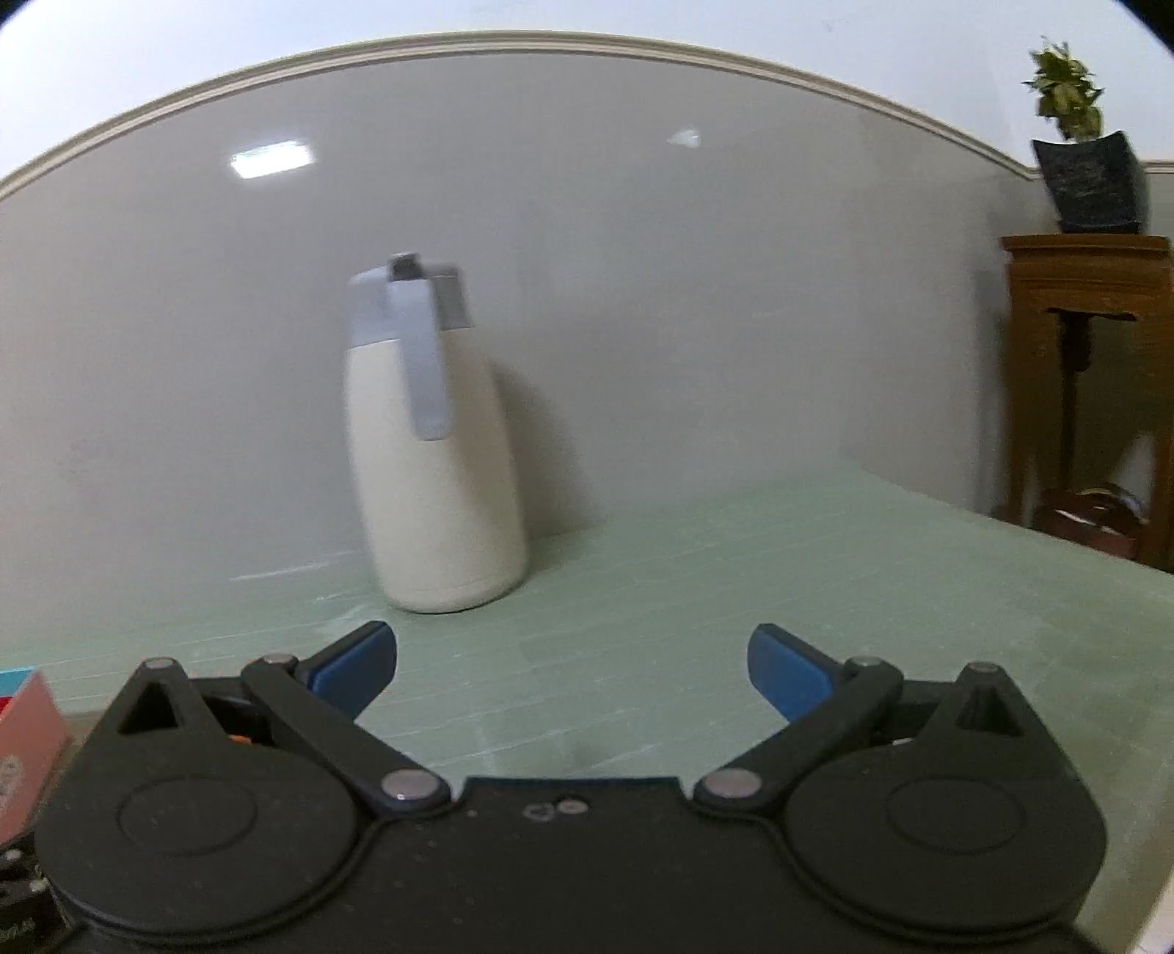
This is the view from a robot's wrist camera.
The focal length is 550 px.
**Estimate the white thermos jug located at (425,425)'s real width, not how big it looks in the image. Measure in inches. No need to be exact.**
I'd put it at 5 inches.

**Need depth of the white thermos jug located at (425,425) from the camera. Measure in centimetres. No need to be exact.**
The camera is 32 centimetres from the white thermos jug located at (425,425).

